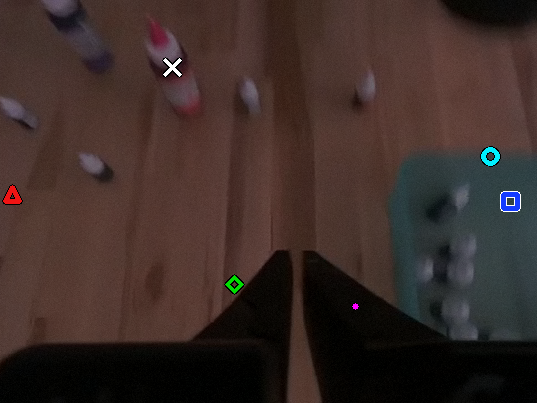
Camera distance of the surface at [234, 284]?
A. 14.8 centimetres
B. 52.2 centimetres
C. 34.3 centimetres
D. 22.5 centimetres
C
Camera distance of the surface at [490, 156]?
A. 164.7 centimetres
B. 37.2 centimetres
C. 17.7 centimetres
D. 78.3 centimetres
B
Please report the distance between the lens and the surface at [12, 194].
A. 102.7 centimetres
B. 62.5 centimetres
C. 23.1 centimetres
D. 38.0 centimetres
D
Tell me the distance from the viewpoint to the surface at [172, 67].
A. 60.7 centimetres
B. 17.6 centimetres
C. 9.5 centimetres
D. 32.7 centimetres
D
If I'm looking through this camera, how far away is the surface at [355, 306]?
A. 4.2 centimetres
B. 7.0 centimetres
B
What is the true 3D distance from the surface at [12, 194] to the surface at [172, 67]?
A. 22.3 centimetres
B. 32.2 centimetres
A
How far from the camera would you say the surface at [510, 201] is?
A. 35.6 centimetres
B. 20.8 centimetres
A
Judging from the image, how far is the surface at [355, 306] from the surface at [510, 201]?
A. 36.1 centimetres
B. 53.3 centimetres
A
